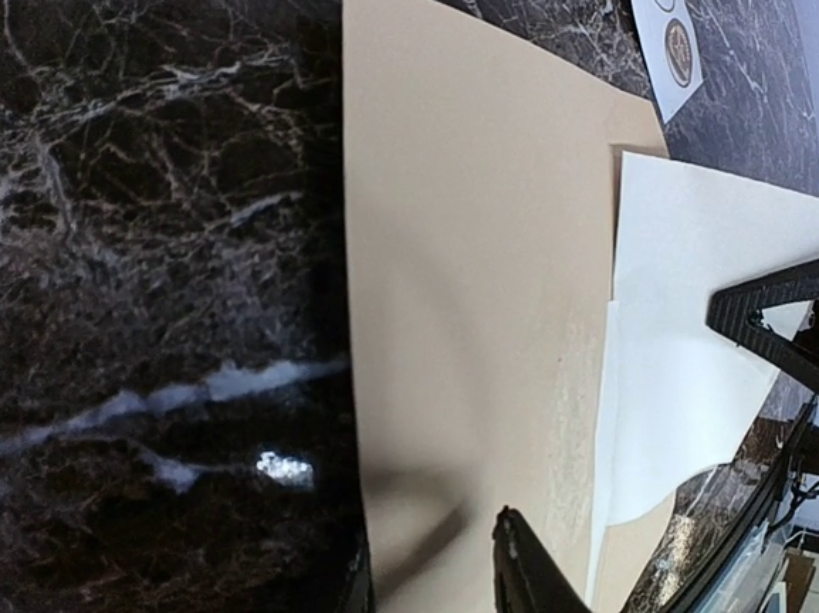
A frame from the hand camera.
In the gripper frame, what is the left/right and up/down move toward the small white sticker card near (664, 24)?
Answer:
Go 4.0 in right and 4.5 in up.
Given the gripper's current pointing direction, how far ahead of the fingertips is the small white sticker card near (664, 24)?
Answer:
Estimated 5.5 in.
